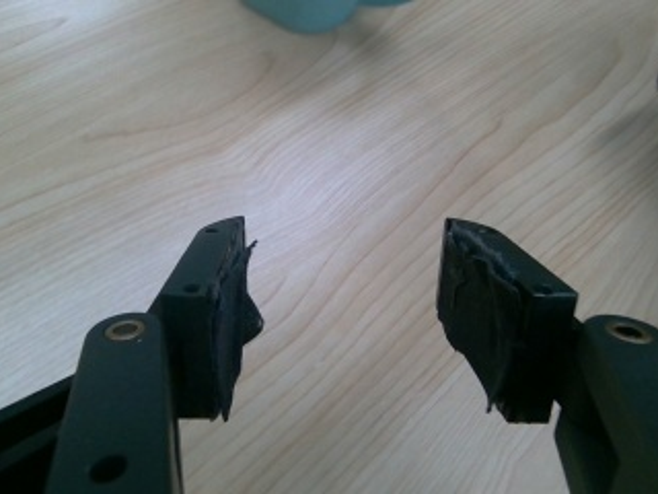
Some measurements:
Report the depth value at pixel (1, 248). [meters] 0.154 meters
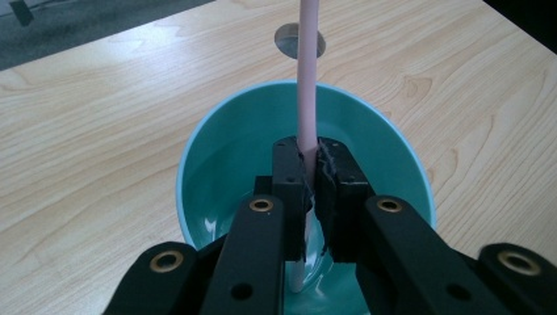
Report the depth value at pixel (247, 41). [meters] 0.266 meters
